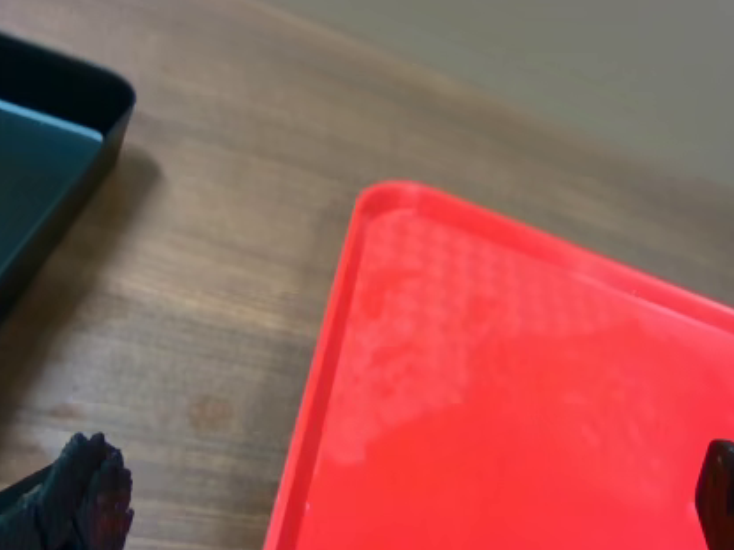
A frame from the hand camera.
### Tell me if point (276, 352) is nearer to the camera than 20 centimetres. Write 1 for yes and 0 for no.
0

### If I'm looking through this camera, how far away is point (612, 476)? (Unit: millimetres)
290 millimetres

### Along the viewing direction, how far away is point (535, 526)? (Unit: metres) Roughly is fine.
0.26 metres

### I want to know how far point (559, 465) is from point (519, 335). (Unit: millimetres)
82 millimetres

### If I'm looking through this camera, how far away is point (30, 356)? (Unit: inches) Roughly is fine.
9 inches

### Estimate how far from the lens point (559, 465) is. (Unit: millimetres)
283 millimetres

